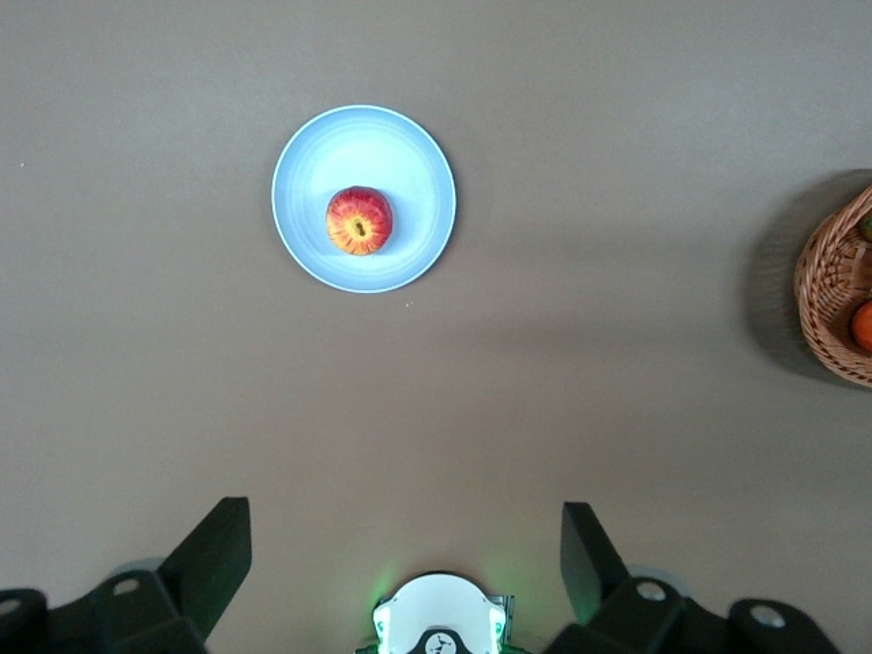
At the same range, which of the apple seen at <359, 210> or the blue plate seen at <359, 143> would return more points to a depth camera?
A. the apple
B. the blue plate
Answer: B
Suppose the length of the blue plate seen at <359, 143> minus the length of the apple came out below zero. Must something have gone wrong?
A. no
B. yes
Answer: B
